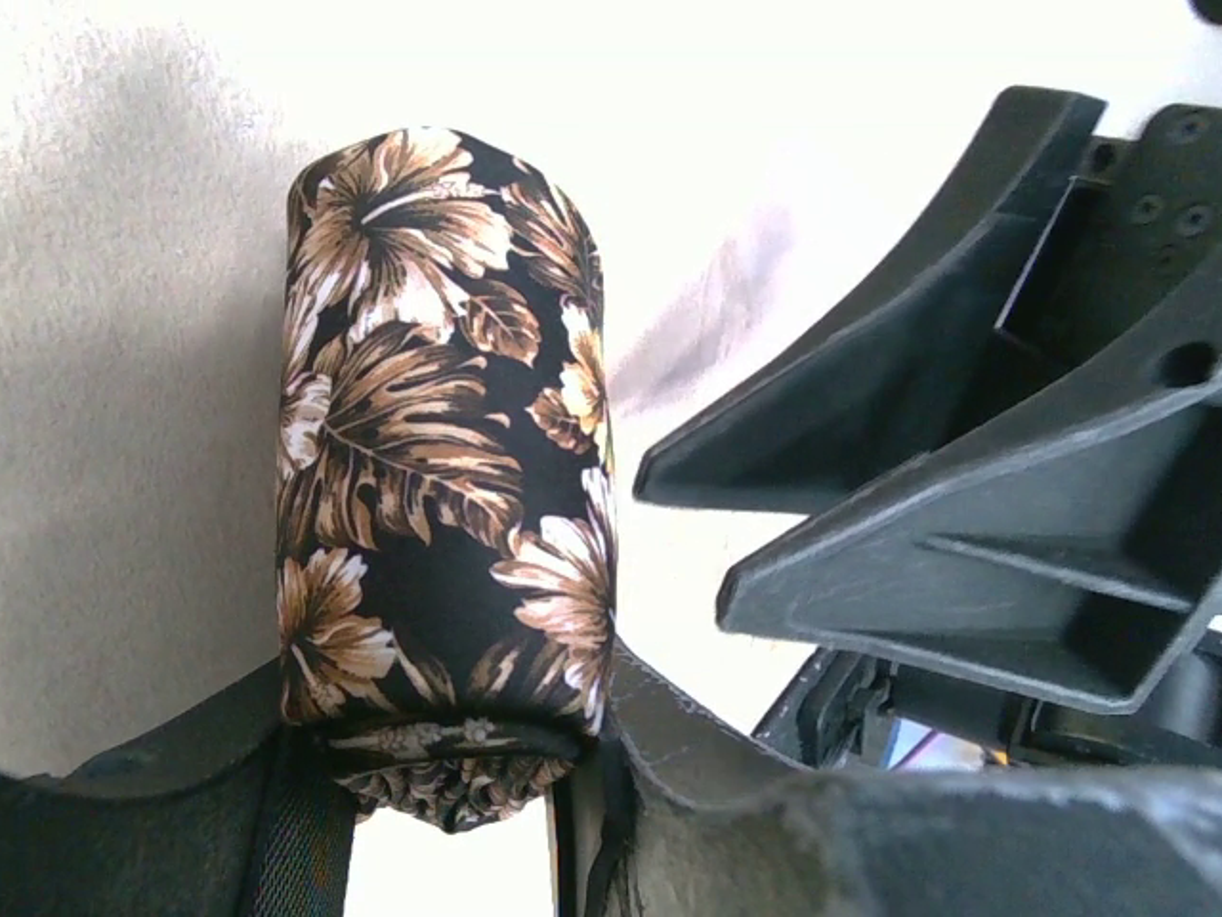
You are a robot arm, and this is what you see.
**Can u tell how long the fabric at (443, 438) is
In meters, please. Roughly is fine. Digits only.**
0.08

**For my lab report, what is the width of the fabric at (443, 438) in meters? Roughly is fine. Digits only.**
0.04

